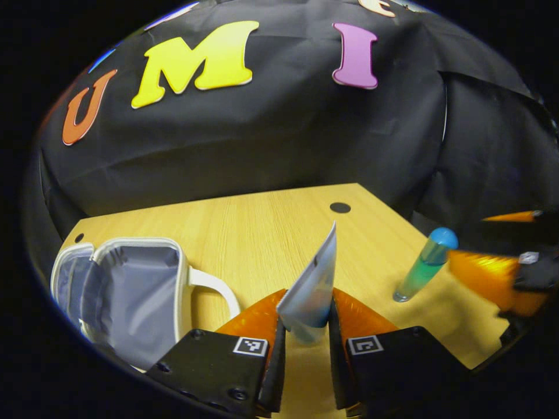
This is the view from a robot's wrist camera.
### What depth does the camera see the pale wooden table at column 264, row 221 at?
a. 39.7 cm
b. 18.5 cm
a. 39.7 cm

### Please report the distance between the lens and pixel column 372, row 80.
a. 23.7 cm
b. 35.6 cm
b. 35.6 cm

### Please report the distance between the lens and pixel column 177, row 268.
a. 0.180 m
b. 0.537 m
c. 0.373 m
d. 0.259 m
d. 0.259 m

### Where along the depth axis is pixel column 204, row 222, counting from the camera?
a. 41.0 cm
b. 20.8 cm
a. 41.0 cm

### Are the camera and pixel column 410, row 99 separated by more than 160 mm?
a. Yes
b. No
a. Yes

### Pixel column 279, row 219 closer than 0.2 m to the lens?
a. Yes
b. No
b. No

